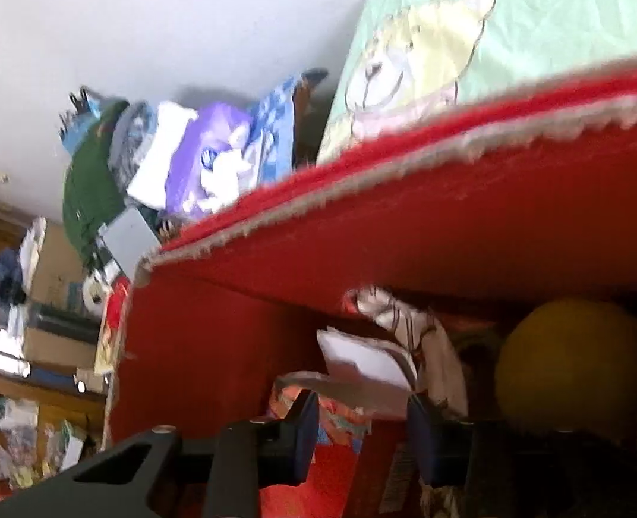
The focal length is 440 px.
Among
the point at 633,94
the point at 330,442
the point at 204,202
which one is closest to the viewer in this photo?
the point at 633,94

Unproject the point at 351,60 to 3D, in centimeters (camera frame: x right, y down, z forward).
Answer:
(2.8, -19.4, 40.1)

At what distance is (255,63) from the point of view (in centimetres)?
63.1

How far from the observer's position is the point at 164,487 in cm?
6.9

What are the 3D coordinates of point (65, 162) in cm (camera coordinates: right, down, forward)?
(-73.0, -28.6, 110.5)

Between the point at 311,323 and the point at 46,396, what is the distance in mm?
2489

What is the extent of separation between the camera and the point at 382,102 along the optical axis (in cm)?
33.3

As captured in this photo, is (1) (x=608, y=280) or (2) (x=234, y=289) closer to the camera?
(1) (x=608, y=280)

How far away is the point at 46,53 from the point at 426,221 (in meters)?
0.86

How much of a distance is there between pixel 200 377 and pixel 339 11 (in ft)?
1.54

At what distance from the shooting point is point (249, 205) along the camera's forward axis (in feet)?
0.45

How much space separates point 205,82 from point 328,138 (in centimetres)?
42.8

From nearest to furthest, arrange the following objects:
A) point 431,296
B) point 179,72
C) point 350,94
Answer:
1. point 431,296
2. point 350,94
3. point 179,72

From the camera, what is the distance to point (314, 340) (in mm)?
276

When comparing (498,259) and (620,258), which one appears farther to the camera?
(498,259)

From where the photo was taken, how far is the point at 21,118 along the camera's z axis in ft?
2.95

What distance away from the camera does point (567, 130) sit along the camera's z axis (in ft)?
0.19

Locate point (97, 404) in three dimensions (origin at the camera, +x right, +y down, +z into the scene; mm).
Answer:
(-1299, 803, 2234)

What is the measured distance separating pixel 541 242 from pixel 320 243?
6.7cm

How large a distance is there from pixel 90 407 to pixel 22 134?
5.753 feet

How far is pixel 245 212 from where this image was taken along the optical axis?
136mm

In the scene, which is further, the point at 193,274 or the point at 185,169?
the point at 185,169

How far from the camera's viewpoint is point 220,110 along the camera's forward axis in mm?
534
